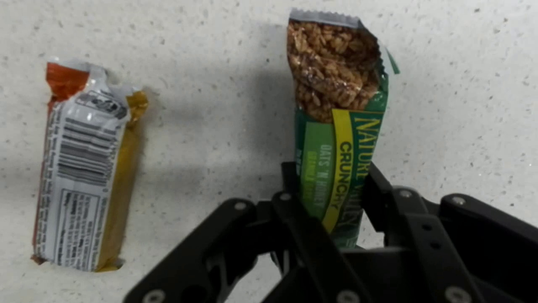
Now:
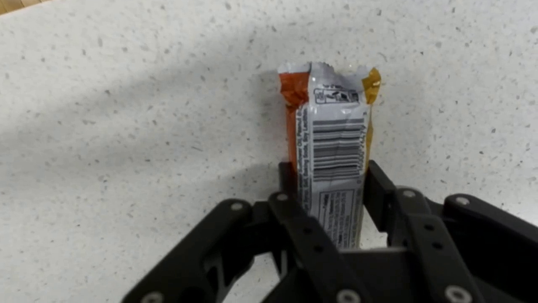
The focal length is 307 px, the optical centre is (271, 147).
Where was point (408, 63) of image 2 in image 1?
[186, 96]
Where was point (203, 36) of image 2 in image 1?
out of view
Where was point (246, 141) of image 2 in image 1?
[23, 125]
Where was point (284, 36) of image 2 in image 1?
[70, 35]
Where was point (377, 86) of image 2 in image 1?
[140, 106]
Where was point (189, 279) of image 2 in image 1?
on the gripper
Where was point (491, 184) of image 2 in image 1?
hidden
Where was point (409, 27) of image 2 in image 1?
[188, 64]
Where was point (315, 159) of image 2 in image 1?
[61, 157]
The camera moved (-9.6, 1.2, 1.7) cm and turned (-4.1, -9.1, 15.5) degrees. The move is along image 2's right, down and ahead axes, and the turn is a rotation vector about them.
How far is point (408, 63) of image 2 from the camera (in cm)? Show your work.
Match in image 1: (186, 96)
Lens distortion: small
With the camera's turn undone = (186, 96) rotated by (4.1, 9.1, -15.5) degrees = (222, 93)
Disparity in x = 222 - 408 = -186 px
Pixels from centre = 222 - 271 = -49 px
Depth = (focal length · move right - pixels from centre · move ahead) / disparity = (307 · (-9.6) - (-49) · 1.7) / (-186) = (-2947.2 - (-83.3)) / (-186) = -2863.9 / (-186) = 15.4 cm
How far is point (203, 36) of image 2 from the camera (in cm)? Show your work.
Match in image 1: out of view, so can't triangulate
Estimated depth ≈ 15.1 cm
